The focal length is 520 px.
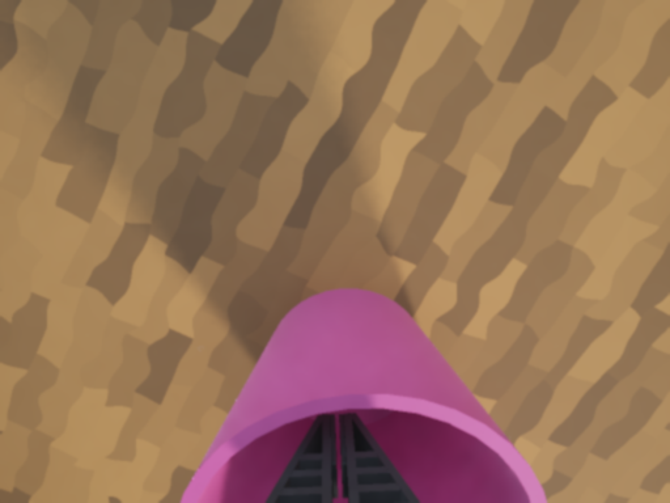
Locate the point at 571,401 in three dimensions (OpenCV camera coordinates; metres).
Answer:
(0.084, 0.053, 0.184)

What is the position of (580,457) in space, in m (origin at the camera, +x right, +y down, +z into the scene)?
(0.091, 0.077, 0.192)

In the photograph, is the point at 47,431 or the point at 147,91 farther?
the point at 47,431

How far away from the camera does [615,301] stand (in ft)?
0.56

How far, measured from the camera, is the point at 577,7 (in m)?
0.14

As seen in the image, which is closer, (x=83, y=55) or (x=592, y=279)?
(x=83, y=55)

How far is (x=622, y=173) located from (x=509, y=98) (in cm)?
4.3

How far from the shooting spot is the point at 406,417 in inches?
6.80

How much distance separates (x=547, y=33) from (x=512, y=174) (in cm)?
4.0

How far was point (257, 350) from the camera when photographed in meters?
0.17

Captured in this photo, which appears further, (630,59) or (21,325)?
(21,325)

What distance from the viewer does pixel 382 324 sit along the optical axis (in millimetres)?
135

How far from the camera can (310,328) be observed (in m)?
0.14

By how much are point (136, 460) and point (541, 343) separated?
15.0cm

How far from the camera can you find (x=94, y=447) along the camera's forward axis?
18.7cm

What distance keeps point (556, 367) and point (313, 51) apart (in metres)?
0.13

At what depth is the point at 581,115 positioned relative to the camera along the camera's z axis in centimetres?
15.2
